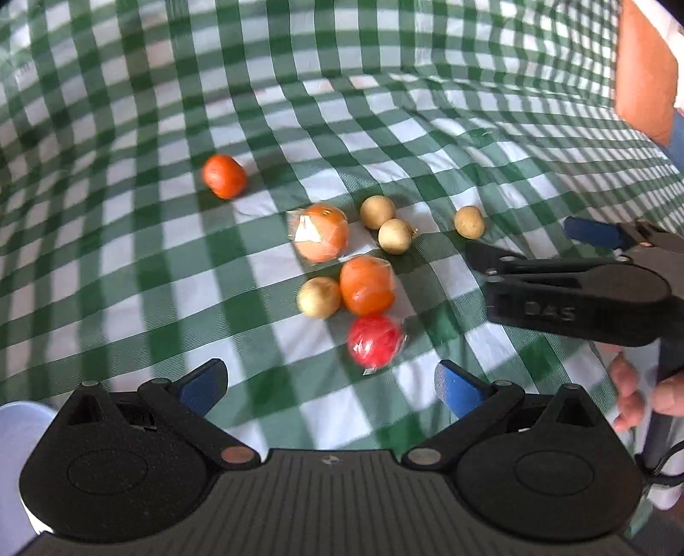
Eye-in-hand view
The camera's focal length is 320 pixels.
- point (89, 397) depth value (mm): 73
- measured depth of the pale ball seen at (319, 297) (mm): 188
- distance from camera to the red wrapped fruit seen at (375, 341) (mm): 173
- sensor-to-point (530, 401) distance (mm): 83
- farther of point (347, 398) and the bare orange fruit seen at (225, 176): bare orange fruit seen at (225, 176)
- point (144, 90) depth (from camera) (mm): 282
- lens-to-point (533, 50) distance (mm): 369
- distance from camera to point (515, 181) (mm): 275
